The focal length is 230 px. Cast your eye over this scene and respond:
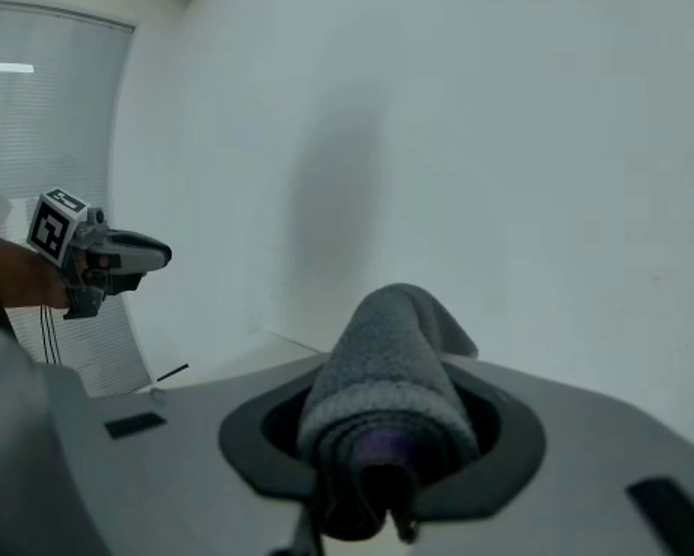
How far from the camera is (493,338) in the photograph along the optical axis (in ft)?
1.26

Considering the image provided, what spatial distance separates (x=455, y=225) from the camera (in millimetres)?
367

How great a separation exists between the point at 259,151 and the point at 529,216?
2.242ft

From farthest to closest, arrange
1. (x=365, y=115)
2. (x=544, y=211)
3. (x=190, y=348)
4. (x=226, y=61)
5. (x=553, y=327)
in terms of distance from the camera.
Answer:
(x=190, y=348) > (x=226, y=61) > (x=365, y=115) > (x=553, y=327) > (x=544, y=211)

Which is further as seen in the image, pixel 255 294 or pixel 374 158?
pixel 255 294

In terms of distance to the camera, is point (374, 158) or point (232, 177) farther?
point (232, 177)

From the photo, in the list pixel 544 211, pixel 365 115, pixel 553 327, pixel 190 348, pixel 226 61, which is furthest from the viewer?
pixel 190 348

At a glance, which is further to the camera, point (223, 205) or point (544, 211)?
point (223, 205)

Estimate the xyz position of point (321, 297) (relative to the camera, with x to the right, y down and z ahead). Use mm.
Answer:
(-66, 51, 596)

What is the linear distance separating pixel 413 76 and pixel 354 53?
0.17m

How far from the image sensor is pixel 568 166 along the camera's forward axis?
231mm

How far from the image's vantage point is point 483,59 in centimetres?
24.0

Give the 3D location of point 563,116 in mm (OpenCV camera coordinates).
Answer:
(344, -251, 206)

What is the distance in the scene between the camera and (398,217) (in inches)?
16.61

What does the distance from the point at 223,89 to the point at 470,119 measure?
2.769ft

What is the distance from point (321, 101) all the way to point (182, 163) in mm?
799

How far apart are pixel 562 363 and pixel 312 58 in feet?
2.93

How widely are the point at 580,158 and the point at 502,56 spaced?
0.23 meters

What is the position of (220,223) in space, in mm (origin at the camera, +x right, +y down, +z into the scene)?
(-457, -180, 767)

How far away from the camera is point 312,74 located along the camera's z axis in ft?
1.41

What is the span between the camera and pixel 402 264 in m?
0.45

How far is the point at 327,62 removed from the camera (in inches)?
15.69

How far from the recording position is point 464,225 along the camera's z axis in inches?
14.09
